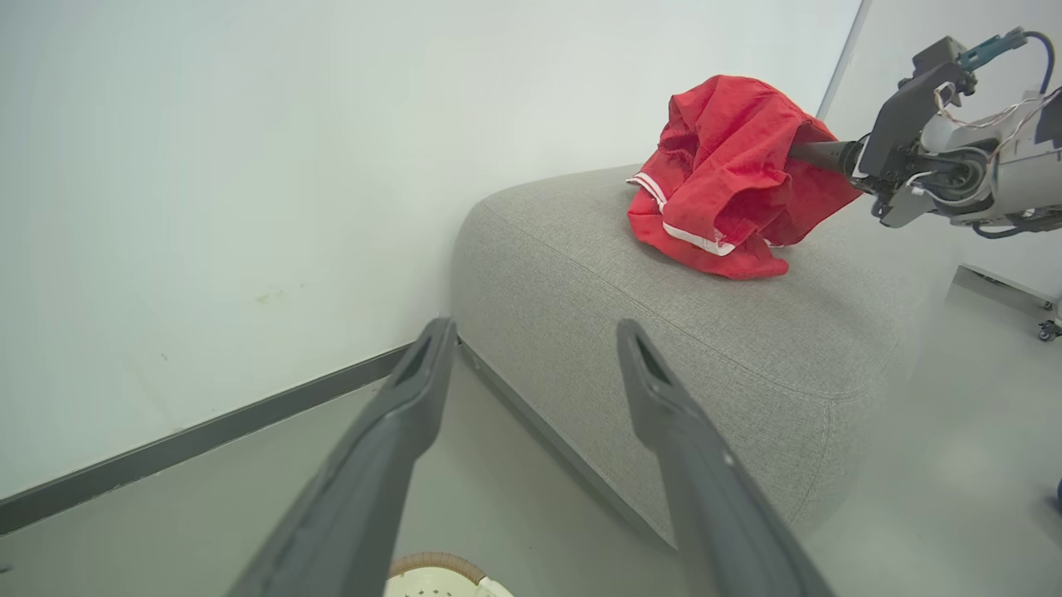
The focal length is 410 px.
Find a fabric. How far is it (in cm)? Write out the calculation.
Location: (732, 197)
Edge pixels: (699, 270), (789, 100)
Span in the image = √((789 − 699)² + (270 − 100)²) = 192 px
Physical span ≈ 18.4 cm
Distance from the camera = focal length × physical span / span in the image = 410 × 18.4 / 192 = 39.3 cm
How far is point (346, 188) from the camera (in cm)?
51.9
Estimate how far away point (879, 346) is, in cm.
38.1
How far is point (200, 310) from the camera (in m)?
0.479
